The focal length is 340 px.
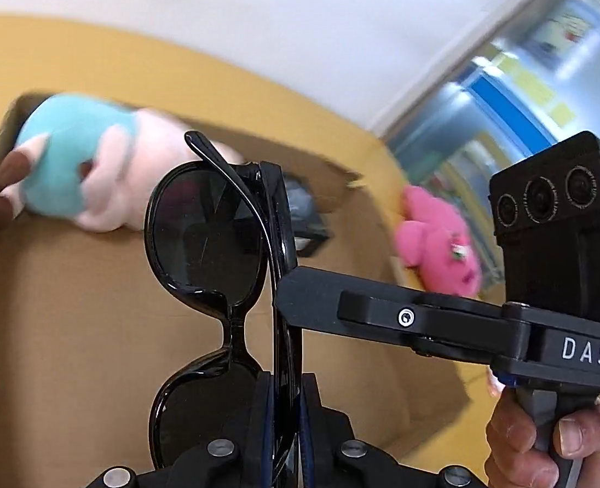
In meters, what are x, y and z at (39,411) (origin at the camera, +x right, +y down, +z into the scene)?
(-0.166, 0.100, 0.145)

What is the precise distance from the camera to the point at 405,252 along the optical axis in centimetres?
57.5

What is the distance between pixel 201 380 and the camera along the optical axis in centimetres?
10.8

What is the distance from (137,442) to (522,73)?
3.920ft

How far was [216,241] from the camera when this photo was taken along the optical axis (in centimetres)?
12.2

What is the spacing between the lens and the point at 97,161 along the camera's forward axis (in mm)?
199

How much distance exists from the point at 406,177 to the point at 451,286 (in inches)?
21.08

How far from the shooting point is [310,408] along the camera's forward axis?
0.292 feet

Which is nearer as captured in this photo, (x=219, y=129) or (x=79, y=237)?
(x=79, y=237)

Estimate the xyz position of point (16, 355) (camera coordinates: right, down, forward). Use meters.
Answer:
(-0.189, 0.066, 0.155)

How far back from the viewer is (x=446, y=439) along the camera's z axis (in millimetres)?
384

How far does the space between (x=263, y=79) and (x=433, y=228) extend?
54.0cm

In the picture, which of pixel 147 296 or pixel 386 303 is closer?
pixel 386 303

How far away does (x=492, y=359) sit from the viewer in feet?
0.24

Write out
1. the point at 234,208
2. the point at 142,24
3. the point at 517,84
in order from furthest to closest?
the point at 517,84 → the point at 142,24 → the point at 234,208

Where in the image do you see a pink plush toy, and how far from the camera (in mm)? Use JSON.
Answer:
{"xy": [438, 245], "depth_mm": 567}

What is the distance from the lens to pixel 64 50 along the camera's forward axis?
0.39 metres

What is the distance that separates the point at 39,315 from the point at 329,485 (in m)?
0.23
